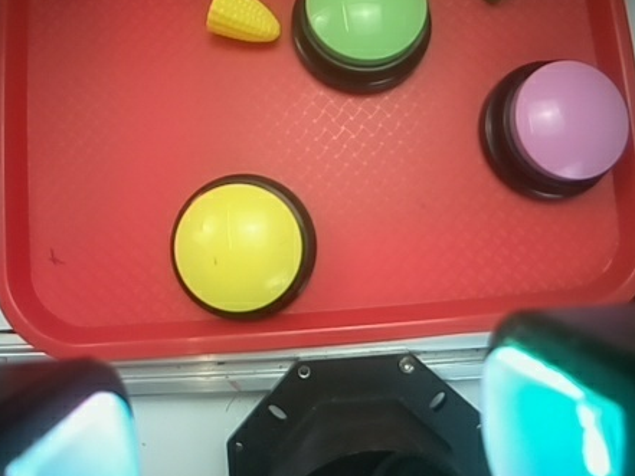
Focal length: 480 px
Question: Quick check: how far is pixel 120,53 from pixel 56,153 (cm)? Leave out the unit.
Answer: 8.0

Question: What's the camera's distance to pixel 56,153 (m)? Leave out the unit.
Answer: 0.312

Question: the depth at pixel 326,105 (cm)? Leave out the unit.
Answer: 31.5

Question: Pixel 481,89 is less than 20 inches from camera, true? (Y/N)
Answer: Y.

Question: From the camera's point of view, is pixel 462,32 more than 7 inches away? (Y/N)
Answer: Y.

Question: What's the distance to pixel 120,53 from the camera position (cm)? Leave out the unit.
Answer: 31.4

